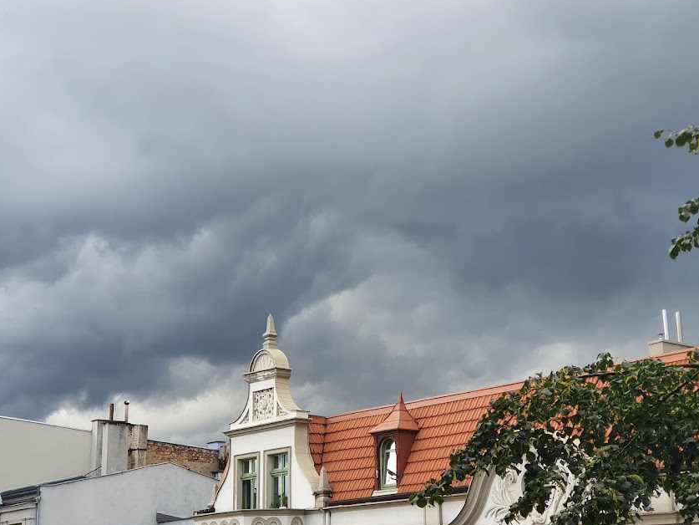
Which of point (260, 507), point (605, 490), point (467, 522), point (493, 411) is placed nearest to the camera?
point (605, 490)

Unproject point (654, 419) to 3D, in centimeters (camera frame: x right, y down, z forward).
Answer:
(360, 185, 1242)

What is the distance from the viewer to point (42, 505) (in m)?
39.8

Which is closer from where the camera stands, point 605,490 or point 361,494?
point 605,490

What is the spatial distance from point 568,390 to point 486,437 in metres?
1.18

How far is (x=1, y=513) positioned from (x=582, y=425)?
113ft

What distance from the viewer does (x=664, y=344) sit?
2591cm

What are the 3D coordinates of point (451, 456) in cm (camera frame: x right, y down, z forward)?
(127, 243, 1315)

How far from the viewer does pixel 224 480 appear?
3154cm

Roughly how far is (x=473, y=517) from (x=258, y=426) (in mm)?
8100

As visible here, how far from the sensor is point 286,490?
29734mm

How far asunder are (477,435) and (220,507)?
20.1 meters

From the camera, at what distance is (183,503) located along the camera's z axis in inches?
1695

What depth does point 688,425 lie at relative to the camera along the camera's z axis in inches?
481

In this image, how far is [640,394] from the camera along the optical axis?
1282 centimetres

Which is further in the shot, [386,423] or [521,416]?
[386,423]

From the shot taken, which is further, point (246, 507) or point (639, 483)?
point (246, 507)

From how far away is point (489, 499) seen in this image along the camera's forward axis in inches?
972

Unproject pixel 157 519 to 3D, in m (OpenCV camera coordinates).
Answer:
(-7.71, 10.31, 42.15)

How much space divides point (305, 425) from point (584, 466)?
18259 millimetres

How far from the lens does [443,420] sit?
2771 centimetres

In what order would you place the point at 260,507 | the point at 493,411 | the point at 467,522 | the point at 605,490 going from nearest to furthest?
the point at 605,490
the point at 493,411
the point at 467,522
the point at 260,507

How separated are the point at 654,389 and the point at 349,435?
17859 mm
